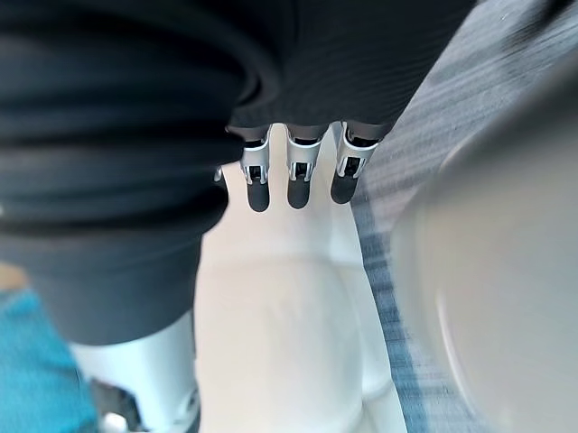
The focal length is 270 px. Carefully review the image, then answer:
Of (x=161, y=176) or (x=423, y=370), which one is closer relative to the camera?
(x=161, y=176)

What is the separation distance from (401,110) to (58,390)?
0.470 m

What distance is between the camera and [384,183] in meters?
0.561

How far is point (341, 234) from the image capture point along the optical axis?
0.422 metres

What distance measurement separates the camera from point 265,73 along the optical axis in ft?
0.197

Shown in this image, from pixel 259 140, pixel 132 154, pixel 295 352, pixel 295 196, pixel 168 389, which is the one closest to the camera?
pixel 132 154

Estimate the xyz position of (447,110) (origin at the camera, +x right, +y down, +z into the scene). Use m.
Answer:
(0.318, -0.225, 0.521)

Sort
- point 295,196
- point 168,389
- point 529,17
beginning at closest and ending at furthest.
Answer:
point 168,389 < point 295,196 < point 529,17

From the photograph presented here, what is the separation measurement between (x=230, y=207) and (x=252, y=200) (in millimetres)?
158

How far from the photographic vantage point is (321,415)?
0.921 ft

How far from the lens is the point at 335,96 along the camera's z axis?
75 mm

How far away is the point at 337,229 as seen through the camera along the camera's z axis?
1.374ft

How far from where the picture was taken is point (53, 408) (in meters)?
0.325

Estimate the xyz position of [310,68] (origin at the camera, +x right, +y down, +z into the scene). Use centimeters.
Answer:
(0.7, -3.7, 6.4)

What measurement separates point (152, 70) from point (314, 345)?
0.312 meters

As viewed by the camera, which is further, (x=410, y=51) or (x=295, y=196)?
(x=295, y=196)

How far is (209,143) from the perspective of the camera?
0.055 metres

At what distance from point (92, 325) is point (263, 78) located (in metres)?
0.064

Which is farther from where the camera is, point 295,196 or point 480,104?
point 480,104

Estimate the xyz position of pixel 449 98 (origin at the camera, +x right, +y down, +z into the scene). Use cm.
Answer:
(32.2, -24.9, 52.3)

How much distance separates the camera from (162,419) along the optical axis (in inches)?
2.68

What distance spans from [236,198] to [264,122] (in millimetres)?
249

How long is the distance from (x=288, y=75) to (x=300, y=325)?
279 millimetres
